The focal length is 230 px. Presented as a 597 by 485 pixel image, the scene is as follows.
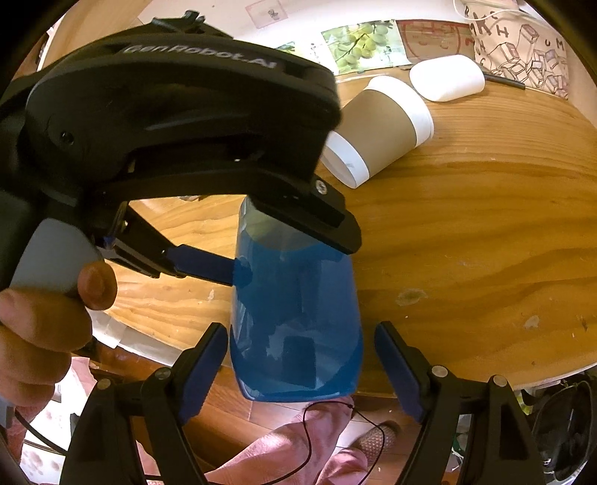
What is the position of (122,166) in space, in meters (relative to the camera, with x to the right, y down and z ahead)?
(-0.056, -0.030, 0.051)

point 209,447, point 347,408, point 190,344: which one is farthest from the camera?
point 209,447

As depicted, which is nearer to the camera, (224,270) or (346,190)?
(224,270)

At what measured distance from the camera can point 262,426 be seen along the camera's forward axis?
0.793 m

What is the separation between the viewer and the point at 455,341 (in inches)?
3.97

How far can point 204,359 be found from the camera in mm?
85

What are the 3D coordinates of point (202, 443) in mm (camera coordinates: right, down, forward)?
(-523, 953, 852)

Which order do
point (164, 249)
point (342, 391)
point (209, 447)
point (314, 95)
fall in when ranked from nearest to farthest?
point (314, 95) < point (342, 391) < point (164, 249) < point (209, 447)

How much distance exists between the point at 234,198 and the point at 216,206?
26 millimetres

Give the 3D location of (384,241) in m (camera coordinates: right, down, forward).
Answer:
(0.055, -0.015, 0.148)

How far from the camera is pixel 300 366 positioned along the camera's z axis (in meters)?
0.093

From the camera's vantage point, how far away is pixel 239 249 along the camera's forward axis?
0.130 metres

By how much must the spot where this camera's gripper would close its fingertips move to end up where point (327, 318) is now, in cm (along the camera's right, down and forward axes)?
(1.0, -1.2, -2.8)

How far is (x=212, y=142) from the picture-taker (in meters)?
0.051

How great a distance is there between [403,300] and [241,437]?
3.527 ft

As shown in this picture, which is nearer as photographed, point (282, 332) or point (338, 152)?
point (282, 332)

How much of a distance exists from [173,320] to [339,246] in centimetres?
19.0

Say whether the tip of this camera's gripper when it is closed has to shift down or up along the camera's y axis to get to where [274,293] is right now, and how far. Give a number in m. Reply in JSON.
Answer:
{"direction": "up", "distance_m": 0.022}

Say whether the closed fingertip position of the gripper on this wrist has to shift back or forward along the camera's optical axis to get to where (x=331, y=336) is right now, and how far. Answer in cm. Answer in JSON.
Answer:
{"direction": "back", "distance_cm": 3.1}

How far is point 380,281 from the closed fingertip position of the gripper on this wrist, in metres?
0.054

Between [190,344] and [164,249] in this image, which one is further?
[190,344]

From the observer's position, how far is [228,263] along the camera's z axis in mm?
144

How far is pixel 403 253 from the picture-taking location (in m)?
0.138

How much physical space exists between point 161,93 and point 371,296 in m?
0.137

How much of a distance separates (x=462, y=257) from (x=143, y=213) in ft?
1.704

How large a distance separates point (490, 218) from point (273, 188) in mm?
152

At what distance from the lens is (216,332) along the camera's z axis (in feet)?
0.324
